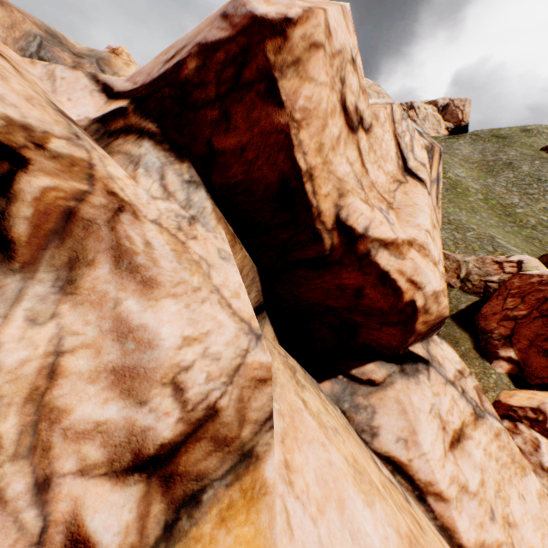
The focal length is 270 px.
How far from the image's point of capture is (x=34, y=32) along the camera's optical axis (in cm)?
1120

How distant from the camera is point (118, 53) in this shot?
25.3 m

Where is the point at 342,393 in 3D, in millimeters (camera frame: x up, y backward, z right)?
(-3281, -7527, 1894)

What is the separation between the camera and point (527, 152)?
59281mm

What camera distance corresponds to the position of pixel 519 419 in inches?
422

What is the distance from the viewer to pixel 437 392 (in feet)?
25.4

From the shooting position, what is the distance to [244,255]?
19.1ft

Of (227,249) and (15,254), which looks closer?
(15,254)

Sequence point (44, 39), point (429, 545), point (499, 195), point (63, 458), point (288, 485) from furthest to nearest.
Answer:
point (499, 195), point (44, 39), point (429, 545), point (288, 485), point (63, 458)

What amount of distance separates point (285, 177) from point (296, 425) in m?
4.71

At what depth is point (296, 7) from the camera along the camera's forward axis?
4.64 meters

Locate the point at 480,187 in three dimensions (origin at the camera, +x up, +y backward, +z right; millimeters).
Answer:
(13289, -42312, 31933)

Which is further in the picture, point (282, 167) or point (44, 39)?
point (44, 39)

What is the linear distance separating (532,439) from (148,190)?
47.7 feet

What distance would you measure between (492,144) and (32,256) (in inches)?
3566

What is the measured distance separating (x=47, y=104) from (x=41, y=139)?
3.89 feet

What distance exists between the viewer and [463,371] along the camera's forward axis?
28.4 feet

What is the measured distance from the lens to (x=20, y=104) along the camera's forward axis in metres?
3.59

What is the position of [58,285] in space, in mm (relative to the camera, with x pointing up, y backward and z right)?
(-138, -3273, -2573)

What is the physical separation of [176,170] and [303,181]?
7.95 feet

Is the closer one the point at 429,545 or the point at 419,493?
the point at 429,545

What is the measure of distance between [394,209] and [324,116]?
346 cm

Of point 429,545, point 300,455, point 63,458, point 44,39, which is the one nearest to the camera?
point 63,458
